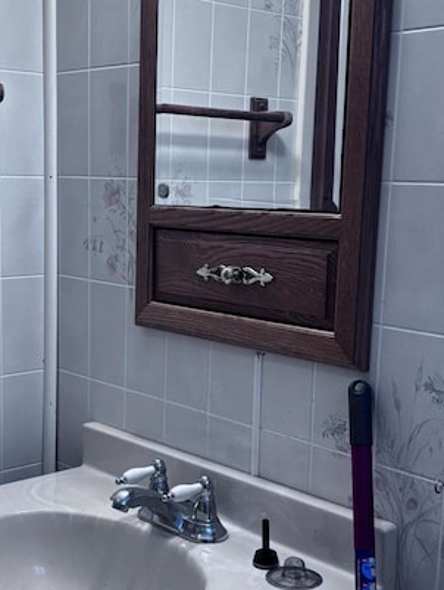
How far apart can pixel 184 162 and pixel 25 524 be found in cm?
65

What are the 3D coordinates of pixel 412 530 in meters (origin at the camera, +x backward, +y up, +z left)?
(-1.18, -0.31, -0.25)

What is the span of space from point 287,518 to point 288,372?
0.22m

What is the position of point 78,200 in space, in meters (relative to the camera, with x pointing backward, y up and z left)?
(-1.70, 0.18, 0.27)

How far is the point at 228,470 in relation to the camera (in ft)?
4.69

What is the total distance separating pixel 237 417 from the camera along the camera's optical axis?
1.42 meters

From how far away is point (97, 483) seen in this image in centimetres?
161

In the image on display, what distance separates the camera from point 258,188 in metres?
1.36

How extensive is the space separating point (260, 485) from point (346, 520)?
0.55 ft

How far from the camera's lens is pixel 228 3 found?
54.4 inches

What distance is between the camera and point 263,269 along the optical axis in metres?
1.34

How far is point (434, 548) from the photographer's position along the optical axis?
116 centimetres

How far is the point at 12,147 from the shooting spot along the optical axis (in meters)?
1.68

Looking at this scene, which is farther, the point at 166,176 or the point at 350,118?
the point at 166,176

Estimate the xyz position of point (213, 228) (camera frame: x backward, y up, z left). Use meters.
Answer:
(-1.41, 0.10, 0.01)

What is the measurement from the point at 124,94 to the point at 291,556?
32.8 inches

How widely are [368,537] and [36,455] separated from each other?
87cm

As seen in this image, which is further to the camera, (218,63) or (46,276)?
(46,276)

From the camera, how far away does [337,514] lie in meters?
1.25

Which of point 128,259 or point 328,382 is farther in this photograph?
point 128,259

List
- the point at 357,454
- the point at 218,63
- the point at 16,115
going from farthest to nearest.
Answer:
the point at 16,115, the point at 218,63, the point at 357,454

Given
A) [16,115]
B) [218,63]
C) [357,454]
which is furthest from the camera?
[16,115]

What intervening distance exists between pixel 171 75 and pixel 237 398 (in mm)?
542
